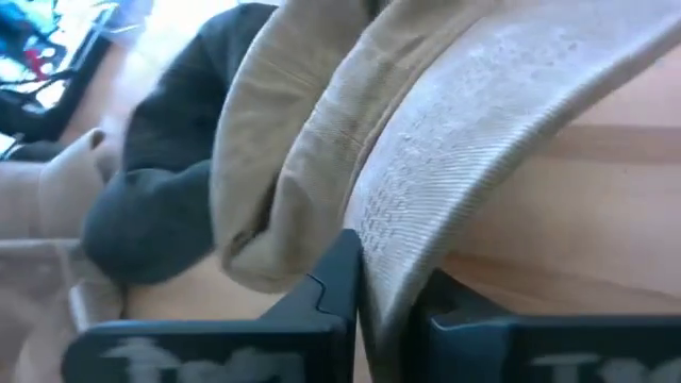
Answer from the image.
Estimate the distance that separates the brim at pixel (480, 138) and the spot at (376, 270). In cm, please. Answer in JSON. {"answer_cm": 3.8}
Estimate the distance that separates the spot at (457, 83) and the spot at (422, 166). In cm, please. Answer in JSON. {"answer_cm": 2.4}
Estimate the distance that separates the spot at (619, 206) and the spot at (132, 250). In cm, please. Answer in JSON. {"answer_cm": 32.7}
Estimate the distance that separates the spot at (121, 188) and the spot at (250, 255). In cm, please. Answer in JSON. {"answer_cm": 18.9}
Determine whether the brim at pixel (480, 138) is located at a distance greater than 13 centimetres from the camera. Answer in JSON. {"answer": false}
